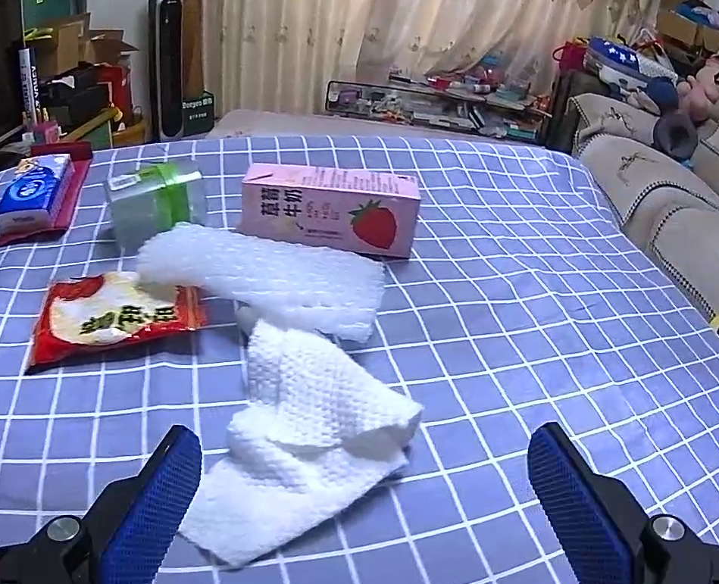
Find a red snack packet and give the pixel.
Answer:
(114, 320)

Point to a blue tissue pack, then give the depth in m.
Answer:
[34,192], 0.298 m

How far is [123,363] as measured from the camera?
0.22 metres

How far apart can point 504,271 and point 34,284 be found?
1.092 ft

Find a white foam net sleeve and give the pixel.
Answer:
[265,279]

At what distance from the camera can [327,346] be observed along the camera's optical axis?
0.709 ft

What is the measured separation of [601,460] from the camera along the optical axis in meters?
0.20

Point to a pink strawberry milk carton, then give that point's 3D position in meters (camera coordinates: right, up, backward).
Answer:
(333, 210), at (-0.017, 0.054, -0.306)

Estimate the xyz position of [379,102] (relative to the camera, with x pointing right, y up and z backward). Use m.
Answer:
(0.112, 1.043, -2.420)

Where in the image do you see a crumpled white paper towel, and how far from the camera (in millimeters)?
(311,441), 184 millimeters

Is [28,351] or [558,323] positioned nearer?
[28,351]

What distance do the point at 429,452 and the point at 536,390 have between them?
0.253 feet

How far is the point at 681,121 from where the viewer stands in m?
1.76

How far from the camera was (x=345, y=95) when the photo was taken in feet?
8.04

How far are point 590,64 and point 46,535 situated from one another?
106.03 inches

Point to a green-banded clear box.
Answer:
(155,203)

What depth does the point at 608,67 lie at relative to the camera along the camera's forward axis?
1906 millimetres

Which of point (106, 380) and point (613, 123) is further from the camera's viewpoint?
point (613, 123)

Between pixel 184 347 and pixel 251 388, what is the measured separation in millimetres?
51

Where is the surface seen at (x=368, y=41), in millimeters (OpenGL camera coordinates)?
(54, 1495, -2496)

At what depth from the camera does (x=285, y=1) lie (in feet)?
7.53

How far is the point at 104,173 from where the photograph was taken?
0.36 m

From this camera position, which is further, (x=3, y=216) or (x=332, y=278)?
(x=3, y=216)
